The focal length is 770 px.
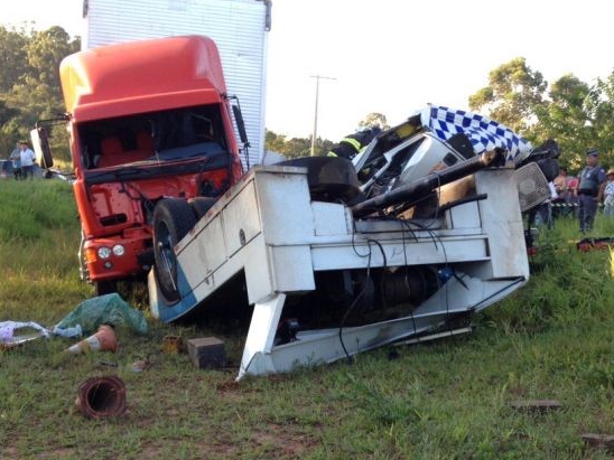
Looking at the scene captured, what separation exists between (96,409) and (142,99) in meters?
4.72

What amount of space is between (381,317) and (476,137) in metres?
2.85

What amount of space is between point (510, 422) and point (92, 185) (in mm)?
5593

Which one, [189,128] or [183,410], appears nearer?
[183,410]

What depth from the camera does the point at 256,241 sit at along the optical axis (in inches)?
191

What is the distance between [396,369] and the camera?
478 centimetres

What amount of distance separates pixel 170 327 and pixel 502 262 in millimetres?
2950

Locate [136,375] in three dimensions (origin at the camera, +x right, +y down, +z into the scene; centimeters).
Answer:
(-109, 93, 492)

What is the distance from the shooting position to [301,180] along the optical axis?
4898 mm

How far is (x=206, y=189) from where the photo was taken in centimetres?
809

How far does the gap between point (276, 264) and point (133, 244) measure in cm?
346

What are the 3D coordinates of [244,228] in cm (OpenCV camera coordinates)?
(-40, -1, 503)

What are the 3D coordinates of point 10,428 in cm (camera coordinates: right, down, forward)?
(-145, 97, 379)

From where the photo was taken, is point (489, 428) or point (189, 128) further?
point (189, 128)

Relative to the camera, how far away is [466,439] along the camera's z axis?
3.31 m

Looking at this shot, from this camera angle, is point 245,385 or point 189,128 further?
point 189,128

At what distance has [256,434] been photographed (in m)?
3.67

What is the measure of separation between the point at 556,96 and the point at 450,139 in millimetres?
16056

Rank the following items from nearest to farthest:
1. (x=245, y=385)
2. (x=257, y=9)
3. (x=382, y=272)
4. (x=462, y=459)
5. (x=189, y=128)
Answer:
1. (x=462, y=459)
2. (x=245, y=385)
3. (x=382, y=272)
4. (x=189, y=128)
5. (x=257, y=9)

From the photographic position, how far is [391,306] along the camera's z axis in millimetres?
5673

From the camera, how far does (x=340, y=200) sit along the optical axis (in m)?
5.47

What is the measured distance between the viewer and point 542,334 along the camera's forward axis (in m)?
5.55

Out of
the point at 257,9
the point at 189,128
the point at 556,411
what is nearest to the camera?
the point at 556,411
